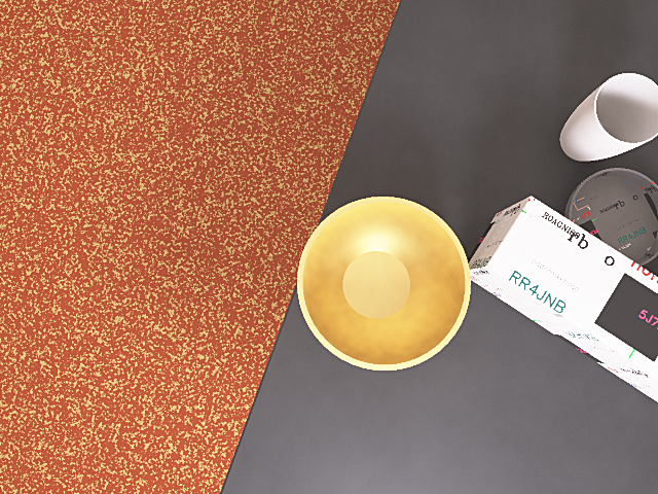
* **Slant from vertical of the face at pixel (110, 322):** 90°
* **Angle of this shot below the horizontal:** 84°
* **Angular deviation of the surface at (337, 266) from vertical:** 50°
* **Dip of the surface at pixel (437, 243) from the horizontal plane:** 71°
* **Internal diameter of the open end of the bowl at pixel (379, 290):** 0.125 m
